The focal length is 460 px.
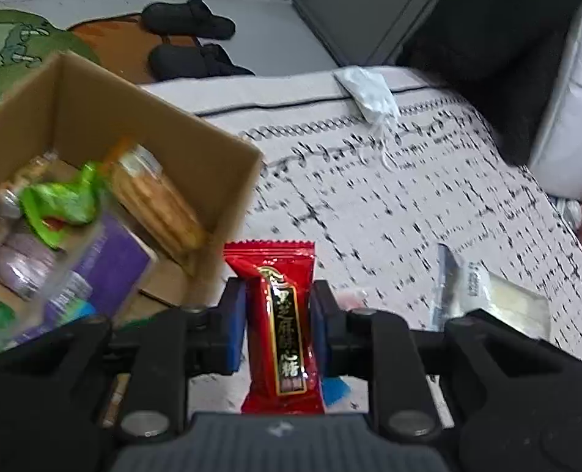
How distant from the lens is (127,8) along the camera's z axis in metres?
1.112

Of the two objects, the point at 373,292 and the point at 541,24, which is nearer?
the point at 373,292

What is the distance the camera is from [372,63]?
1.326 m

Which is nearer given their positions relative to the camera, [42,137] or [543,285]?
[42,137]

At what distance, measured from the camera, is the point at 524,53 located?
50.1 centimetres

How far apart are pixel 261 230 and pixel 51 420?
302 millimetres

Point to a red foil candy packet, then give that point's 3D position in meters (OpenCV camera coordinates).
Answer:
(280, 325), at (-0.003, 0.028, 0.141)

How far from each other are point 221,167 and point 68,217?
0.338ft

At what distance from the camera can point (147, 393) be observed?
0.071 meters

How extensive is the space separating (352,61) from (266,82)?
3.441 feet

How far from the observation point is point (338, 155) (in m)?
0.442

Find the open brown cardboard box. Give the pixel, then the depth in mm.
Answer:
(187, 136), 271 mm

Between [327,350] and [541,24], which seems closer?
[327,350]

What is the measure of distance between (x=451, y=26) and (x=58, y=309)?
56.9 centimetres

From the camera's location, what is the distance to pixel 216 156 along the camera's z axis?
27.6cm

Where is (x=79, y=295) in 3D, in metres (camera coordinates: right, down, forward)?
(-0.113, 0.034, 0.225)

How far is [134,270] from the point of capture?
0.264 m

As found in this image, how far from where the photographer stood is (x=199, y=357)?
10.1 centimetres

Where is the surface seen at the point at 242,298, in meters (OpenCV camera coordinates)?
(-0.015, 0.019, 0.137)
